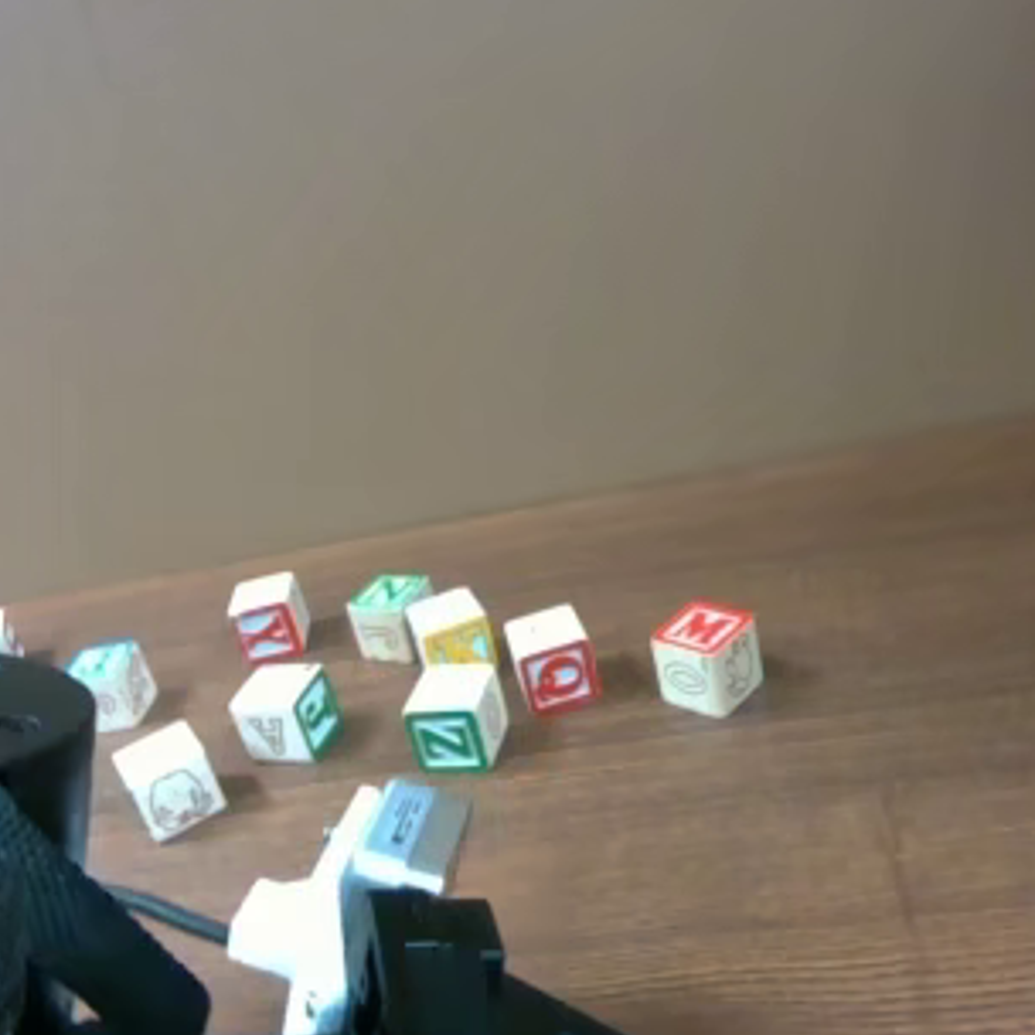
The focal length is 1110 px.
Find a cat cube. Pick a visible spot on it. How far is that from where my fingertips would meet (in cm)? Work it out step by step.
Where the fingertips would meet: pixel (555, 930), depth ≈ 9.5 cm
Cat cube: pixel (709, 662), depth ≈ 41.9 cm
Ahead = object depth - fingertip depth = 41.9 - 9.5 = 32.4 cm
Right of the fingertips ≈ 5.8 cm
Down from the fingertips ≈ 1.7 cm
Distance = √(ahead² + right² + down²) = √(32.4² + 5.8² + 1.7²) = 33.0 cm
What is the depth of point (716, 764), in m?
0.40
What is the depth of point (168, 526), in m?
0.66
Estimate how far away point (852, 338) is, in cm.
60.1
